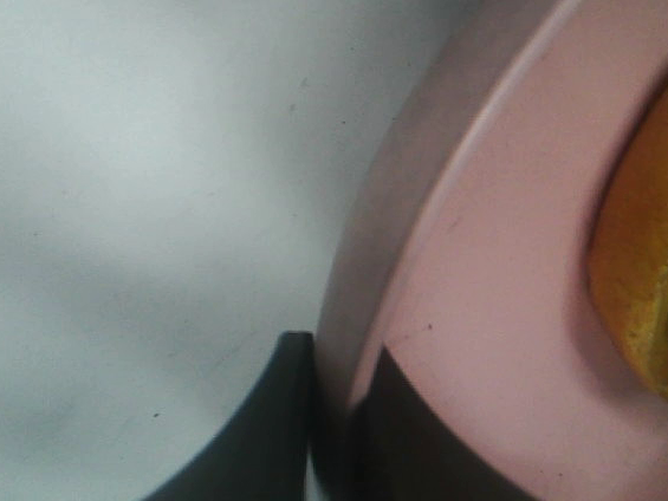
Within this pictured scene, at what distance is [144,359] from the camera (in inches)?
9.01

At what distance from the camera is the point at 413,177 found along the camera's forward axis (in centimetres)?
8.8

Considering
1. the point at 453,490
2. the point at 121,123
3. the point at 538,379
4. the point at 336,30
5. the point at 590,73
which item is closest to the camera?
the point at 453,490

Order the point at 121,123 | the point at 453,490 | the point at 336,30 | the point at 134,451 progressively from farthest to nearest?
the point at 134,451
the point at 336,30
the point at 121,123
the point at 453,490

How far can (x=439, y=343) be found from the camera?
13.0cm

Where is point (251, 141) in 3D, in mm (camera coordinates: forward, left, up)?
(214, 30, 40)

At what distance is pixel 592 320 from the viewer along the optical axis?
0.163m

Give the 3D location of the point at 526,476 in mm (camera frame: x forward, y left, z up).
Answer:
(161, -51, -60)

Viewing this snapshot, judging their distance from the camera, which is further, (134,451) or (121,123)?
(134,451)

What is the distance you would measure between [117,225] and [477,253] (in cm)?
13.0

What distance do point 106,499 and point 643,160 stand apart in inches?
9.06

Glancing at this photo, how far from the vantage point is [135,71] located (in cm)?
18.7

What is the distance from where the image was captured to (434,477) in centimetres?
7.1

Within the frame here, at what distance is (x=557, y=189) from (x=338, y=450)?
0.082 m

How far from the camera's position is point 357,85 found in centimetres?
22.4

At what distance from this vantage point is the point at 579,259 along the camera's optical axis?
0.155 m

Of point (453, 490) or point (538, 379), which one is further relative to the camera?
point (538, 379)

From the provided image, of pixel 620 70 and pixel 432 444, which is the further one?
pixel 620 70

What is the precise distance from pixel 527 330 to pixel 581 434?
0.137ft

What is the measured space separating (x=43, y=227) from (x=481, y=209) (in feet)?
0.470

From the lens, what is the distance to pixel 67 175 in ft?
0.623

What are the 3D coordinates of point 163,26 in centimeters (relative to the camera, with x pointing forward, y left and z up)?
(18.5, 5.4, 7.1)

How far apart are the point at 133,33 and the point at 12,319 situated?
4.05 inches
